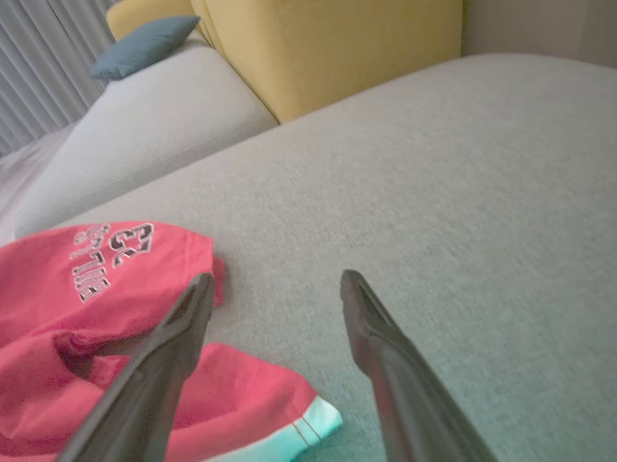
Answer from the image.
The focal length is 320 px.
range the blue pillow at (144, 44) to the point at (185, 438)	66.8 in
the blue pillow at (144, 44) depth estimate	54.3 in
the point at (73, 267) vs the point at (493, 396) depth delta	2.7 in
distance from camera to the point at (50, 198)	21.3 in
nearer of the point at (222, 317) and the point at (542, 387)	the point at (542, 387)
